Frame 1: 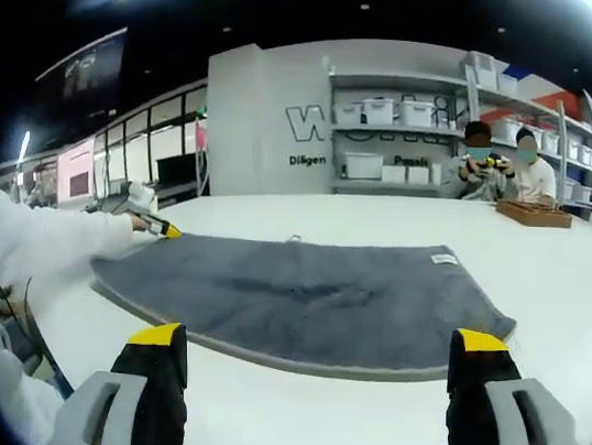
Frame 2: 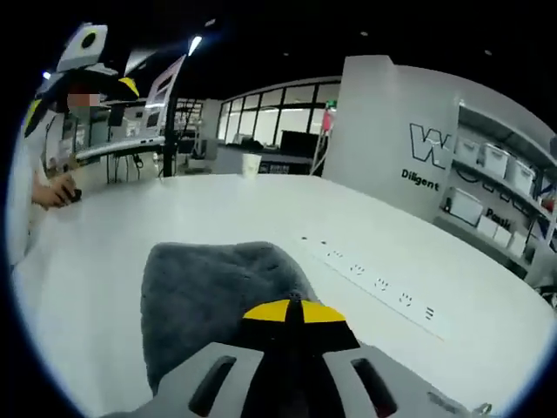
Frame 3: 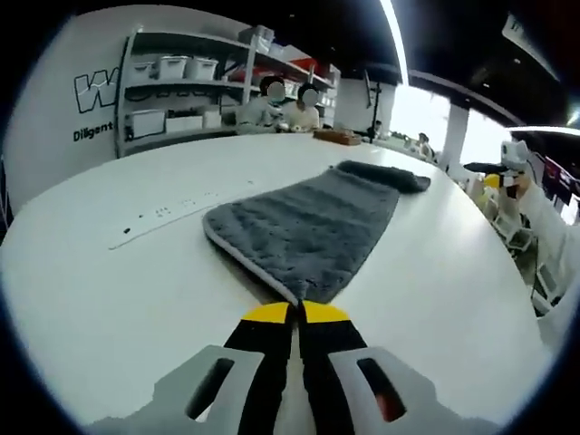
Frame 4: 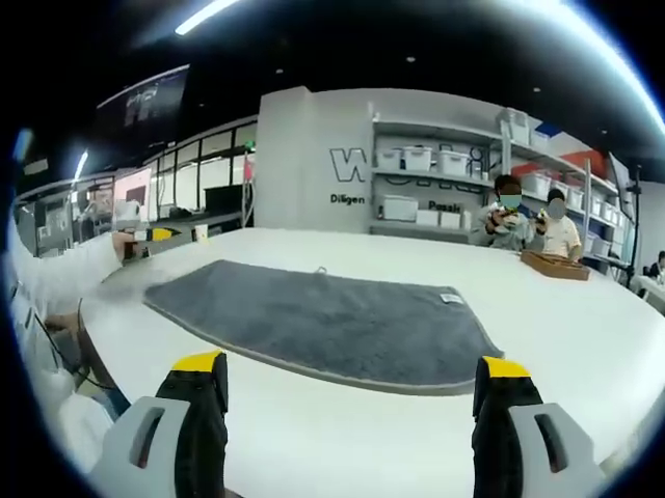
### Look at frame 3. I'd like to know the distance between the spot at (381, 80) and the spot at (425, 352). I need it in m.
6.6 meters.

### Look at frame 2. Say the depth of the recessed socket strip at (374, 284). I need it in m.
0.2 meters.

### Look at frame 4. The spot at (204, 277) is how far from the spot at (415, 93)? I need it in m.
3.2 meters.

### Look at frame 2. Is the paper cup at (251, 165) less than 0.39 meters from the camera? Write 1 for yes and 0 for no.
0

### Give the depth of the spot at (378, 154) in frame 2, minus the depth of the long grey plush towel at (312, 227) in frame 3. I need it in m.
1.9 meters.

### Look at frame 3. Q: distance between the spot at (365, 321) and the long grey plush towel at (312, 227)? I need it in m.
0.1 meters.

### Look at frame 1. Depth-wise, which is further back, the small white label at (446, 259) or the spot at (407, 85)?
The spot at (407, 85).

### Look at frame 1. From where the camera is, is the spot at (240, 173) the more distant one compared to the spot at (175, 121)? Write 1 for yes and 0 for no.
0

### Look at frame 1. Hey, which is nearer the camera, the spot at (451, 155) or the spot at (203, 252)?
The spot at (203, 252).

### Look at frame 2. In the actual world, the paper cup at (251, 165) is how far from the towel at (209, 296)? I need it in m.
0.5 meters.

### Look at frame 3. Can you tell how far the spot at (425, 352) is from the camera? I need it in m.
0.1 meters.

